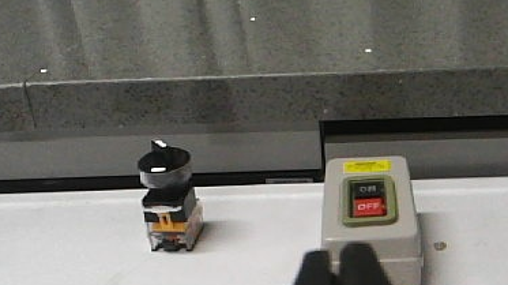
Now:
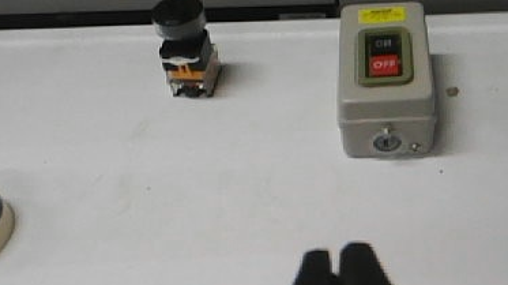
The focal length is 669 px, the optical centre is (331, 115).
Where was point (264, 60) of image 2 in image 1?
[249, 219]
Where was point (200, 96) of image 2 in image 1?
[180, 250]
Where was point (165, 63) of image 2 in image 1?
[146, 212]
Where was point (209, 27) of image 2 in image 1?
[194, 187]
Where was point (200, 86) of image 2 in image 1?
[181, 240]
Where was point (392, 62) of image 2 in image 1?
[376, 204]
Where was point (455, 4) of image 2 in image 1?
[439, 170]
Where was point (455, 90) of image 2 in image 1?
[443, 245]
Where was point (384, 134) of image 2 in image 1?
hidden
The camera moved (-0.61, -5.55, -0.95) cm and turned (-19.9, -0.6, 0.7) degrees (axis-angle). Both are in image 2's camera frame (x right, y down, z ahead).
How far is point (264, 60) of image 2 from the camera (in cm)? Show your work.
In image 1: (249, 219)
Lens distortion: small
Corrected for the turn = (249, 219) rotated by (19.9, 0.6, -0.7) degrees = (255, -15)
Disparity in y = -15 − 60 = -75 px
Pixels from centre = -15 − 115 = -130 px
Depth = (focal length × move down − pixels from centre × move ahead) ÷ disparity = (669 × (-5.55) − (-130) × (-0.95)) ÷ (-75) = (-3712.95 − 123.5) ÷ (-75) = -3836.45 ÷ (-75) = 51.2 cm
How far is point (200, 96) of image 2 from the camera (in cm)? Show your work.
In image 1: (180, 250)
Lens distortion: small
Corrected for the turn = (180, 250) rotated by (19.9, 0.6, -0.7) degrees = (189, 17)
Disparity in y = 17 − 96 = -79 px
Pixels from centre = 17 − 115 = -98 px
Depth = (focal length × move down − pixels from centre × move ahead) ÷ disparity = (669 × (-5.55) − (-98) × (-0.95)) ÷ (-79) = (-3712.95 − 93.1) ÷ (-79) = -3806.05 ÷ (-79) = 48.2 cm
